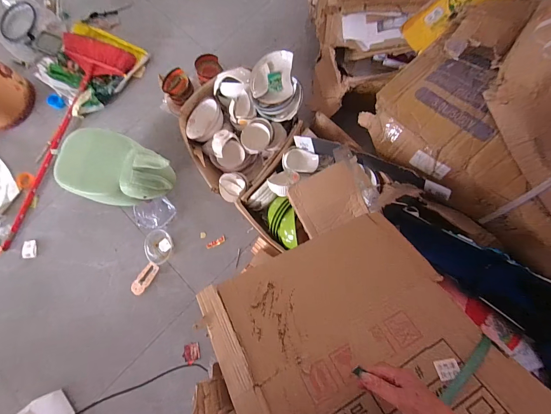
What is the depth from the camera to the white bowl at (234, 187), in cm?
110.1
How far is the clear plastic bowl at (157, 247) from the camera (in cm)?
120.5
